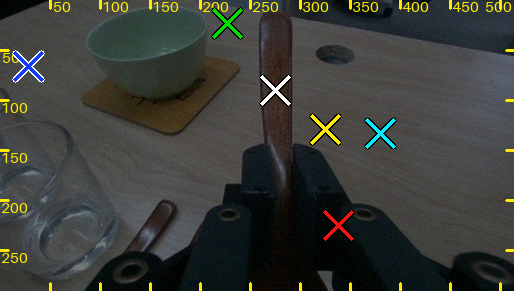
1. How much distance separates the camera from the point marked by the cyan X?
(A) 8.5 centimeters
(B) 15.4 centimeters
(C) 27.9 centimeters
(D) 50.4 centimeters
C
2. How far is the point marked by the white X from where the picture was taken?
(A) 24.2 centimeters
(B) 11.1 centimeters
B
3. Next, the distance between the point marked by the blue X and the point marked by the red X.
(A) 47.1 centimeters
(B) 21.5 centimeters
A
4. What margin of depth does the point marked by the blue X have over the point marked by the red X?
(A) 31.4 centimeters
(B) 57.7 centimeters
A
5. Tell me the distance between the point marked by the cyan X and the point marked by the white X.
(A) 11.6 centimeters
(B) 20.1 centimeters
B
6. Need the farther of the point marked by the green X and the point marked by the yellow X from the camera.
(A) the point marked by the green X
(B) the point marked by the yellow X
A
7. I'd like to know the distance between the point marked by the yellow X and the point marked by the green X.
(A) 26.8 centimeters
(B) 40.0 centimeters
A
